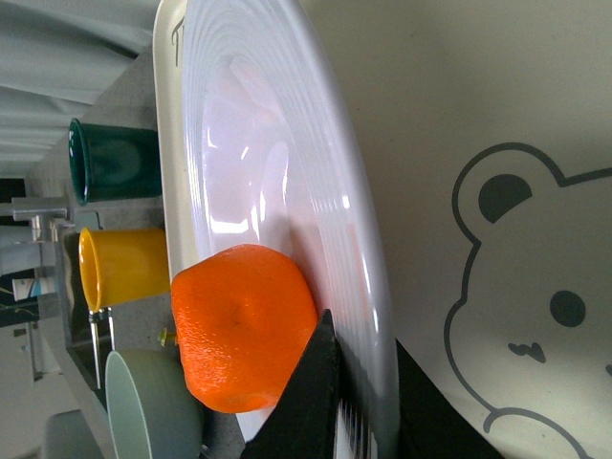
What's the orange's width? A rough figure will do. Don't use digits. five centimetres
